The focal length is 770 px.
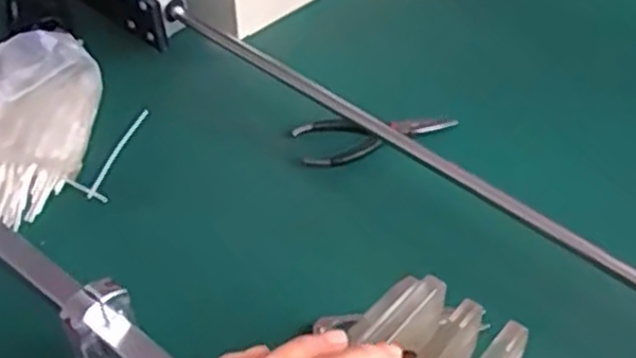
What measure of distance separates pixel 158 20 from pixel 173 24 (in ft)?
0.054

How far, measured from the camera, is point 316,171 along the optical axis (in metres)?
0.574

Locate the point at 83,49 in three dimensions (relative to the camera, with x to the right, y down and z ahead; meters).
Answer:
(-0.190, -0.106, 0.637)

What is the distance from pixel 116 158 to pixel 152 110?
0.061m

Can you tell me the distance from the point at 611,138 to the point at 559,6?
0.214 meters

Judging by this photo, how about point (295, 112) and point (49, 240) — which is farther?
point (295, 112)

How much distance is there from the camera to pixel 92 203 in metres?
0.560

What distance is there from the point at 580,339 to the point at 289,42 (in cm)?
38.8

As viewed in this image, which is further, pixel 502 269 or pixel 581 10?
pixel 581 10

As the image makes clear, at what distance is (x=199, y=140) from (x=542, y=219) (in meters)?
0.270

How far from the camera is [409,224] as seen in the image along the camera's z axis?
20.07 inches

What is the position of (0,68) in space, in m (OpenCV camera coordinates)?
(-0.243, -0.085, 0.605)

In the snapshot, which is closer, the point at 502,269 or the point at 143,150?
the point at 502,269

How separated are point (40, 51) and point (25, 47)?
11 mm

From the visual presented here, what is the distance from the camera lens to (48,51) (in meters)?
0.613

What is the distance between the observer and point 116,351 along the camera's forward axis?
0.422 metres

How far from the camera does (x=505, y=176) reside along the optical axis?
22.44 inches

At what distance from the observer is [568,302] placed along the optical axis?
0.455 metres

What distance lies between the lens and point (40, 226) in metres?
0.545

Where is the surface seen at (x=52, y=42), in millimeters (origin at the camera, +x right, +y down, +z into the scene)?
(-207, -107, 614)

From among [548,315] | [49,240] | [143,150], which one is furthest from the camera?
[143,150]

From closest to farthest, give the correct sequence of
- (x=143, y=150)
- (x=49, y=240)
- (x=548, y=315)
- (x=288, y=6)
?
(x=548, y=315) < (x=49, y=240) < (x=143, y=150) < (x=288, y=6)

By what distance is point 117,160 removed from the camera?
58.8cm
